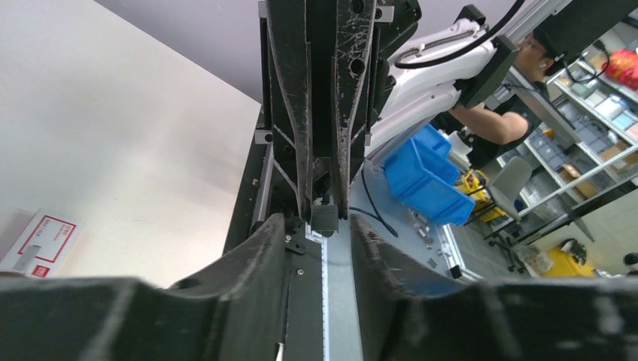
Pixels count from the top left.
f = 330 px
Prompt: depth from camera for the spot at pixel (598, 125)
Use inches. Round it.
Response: Looks like 142 in.

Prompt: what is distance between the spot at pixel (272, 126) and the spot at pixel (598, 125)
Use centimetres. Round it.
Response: About 466 cm, straight-line.

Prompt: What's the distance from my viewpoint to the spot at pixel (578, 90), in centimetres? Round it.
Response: It's 377 cm away.

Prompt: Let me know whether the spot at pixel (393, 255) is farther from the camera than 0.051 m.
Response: Yes.

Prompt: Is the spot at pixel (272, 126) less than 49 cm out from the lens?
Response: Yes.

